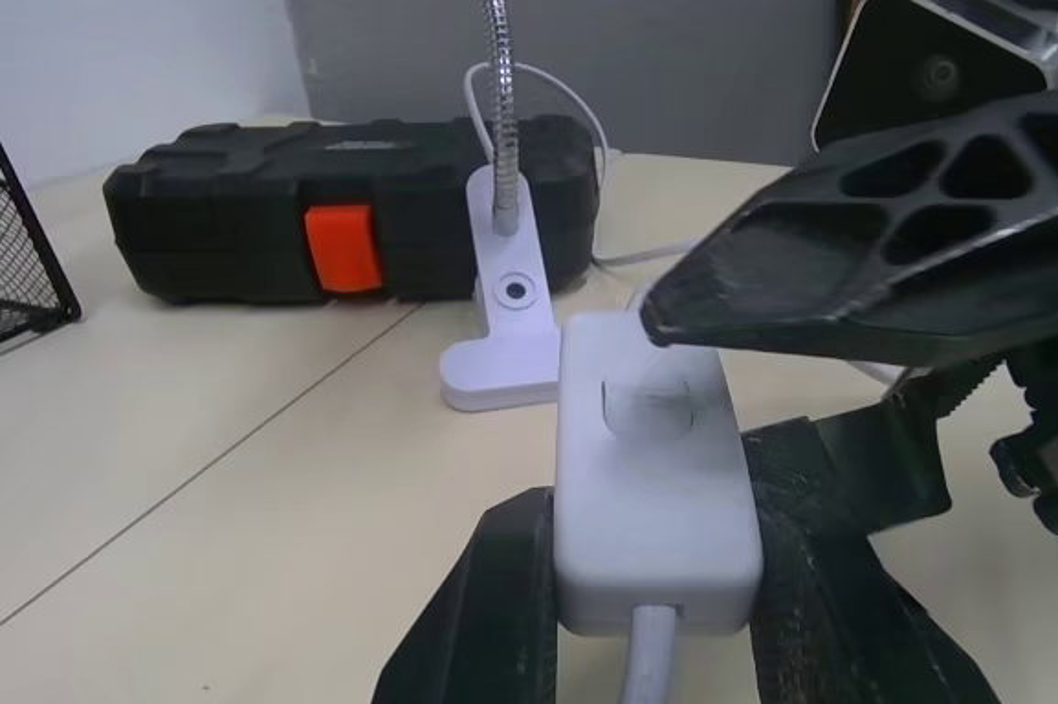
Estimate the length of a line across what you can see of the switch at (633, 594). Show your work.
True size ≈ 2.2 cm
Opposite edges: (558, 594), (756, 594)
Apparent size = 756 − 558 = 198 px
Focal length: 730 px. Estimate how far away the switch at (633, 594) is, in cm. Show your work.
Distance from the camera = focal length × true size ÷ apparent size = 730 × 2.2 ÷ 198 = 8.1 cm
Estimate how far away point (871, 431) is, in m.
0.146
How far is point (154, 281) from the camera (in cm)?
36.9
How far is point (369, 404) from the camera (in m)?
0.307
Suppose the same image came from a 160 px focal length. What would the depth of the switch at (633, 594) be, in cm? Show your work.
Distance from the camera = focal length × true size ÷ apparent size = 160 × 2.2 ÷ 198 = 1.8 cm
